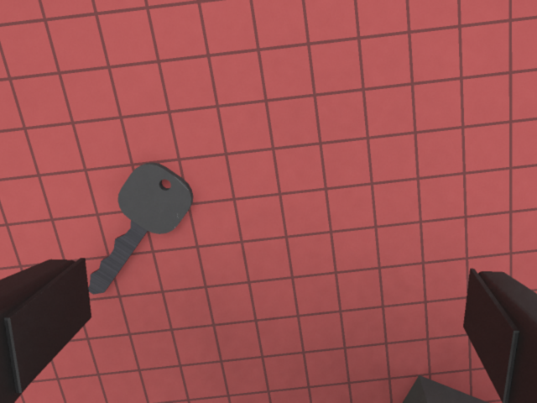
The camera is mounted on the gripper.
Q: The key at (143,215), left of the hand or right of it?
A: left
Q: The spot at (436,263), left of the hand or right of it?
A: right
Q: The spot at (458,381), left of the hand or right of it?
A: right
